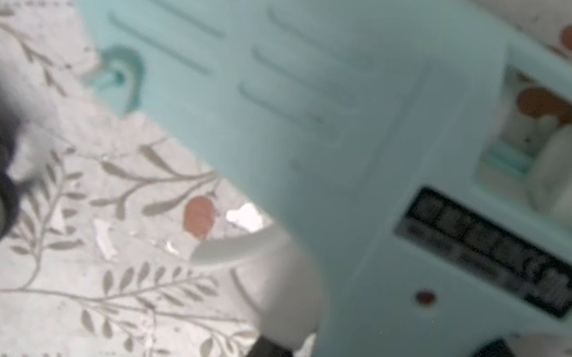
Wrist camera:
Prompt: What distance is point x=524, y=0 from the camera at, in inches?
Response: 2.4 in

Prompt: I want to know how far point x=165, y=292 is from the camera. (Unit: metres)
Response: 0.118 m

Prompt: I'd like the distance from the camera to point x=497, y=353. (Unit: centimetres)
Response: 8.0 cm

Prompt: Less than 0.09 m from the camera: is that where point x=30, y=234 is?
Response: no

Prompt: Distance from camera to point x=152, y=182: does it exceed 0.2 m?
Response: no

